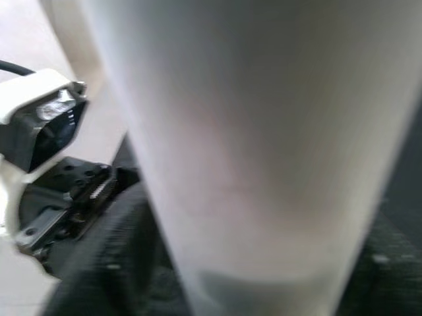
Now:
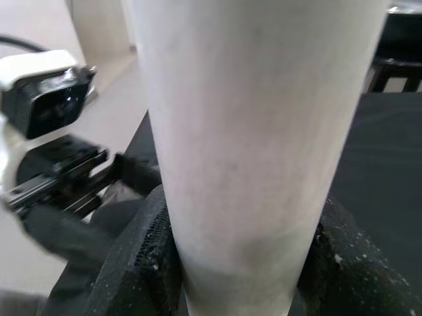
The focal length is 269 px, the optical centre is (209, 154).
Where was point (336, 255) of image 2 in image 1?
on the gripper
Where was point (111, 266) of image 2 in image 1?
on the gripper
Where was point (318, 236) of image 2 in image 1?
on the gripper
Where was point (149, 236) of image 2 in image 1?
on the gripper
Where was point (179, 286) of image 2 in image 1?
on the gripper
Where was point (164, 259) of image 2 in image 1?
on the gripper
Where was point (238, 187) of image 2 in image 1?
out of view
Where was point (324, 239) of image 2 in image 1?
on the gripper
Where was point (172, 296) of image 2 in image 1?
on the gripper
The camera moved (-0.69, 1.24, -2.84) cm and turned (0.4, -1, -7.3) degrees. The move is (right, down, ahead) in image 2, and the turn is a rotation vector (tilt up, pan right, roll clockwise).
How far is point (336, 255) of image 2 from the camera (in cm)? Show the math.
In image 1: it moves with the camera, so can't triangulate
Depth by eye ~ 5.8 cm
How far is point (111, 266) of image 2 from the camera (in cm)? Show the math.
In image 1: it moves with the camera, so can't triangulate
Depth by eye ~ 6.0 cm
